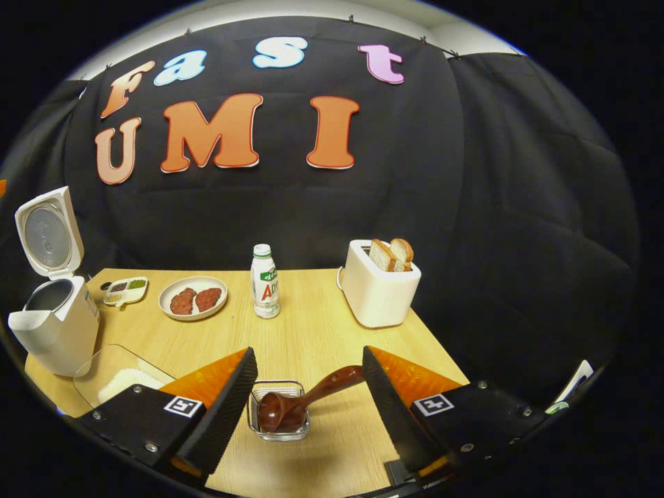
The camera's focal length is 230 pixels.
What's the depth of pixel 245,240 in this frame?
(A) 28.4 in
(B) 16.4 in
A
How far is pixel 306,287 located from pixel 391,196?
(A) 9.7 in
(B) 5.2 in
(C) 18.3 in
C
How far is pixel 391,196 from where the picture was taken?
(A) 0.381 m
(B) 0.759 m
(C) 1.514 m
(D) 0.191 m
B
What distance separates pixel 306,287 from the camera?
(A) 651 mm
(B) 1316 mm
A
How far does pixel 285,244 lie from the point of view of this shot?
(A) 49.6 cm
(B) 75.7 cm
B
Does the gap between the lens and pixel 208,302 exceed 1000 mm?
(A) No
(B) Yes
A
